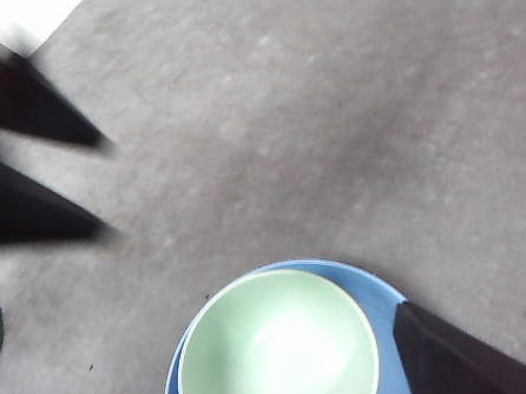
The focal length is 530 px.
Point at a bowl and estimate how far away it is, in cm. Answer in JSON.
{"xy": [278, 369], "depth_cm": 39.8}
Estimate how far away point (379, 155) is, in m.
0.483
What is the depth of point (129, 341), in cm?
47.3
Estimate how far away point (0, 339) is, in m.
0.122
